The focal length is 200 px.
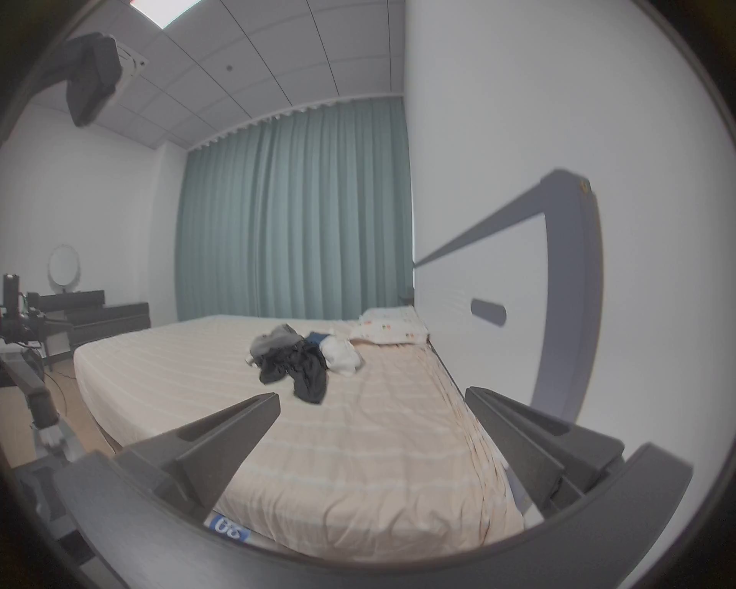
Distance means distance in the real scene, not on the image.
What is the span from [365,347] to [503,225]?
0.80m

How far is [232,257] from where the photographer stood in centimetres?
209.3

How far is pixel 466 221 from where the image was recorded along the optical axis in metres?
0.46

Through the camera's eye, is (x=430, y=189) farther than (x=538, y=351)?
Yes

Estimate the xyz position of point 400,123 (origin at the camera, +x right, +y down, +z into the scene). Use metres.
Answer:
(0.363, -1.880, 1.756)

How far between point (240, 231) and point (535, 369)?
2.67 m

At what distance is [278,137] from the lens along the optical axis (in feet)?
6.27

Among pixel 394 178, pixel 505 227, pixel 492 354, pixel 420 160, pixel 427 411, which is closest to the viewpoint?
pixel 505 227

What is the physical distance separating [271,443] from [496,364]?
0.48 m

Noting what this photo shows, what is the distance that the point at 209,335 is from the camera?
42.28 inches

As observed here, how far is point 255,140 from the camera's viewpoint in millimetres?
1943

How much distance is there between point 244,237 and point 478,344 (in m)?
2.49

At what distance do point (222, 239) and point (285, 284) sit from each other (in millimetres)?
1100

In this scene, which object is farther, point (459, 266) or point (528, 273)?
point (459, 266)

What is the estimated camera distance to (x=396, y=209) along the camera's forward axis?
1864 mm

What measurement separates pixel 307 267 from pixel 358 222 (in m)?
0.69

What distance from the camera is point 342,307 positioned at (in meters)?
1.99

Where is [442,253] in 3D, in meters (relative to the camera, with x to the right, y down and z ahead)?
(0.281, -0.155, 0.713)

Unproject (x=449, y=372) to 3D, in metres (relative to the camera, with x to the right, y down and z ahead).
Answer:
(0.266, 0.250, 0.591)

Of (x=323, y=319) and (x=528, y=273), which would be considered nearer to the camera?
(x=528, y=273)

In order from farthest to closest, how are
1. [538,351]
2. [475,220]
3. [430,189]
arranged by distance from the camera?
[430,189] → [475,220] → [538,351]

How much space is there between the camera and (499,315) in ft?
1.03

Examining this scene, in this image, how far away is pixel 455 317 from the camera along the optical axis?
553 millimetres
